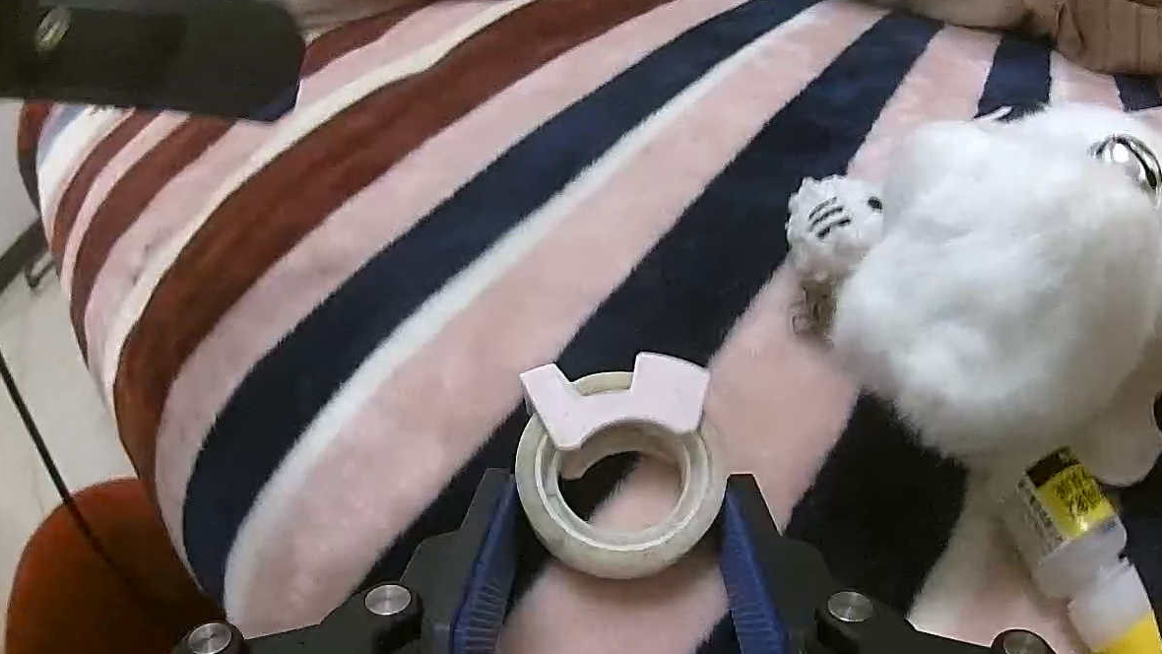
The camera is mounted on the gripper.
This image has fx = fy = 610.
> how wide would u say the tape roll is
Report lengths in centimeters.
3.9
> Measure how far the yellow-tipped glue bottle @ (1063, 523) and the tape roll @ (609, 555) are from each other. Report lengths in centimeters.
8.8
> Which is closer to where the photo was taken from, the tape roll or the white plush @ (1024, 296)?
white plush
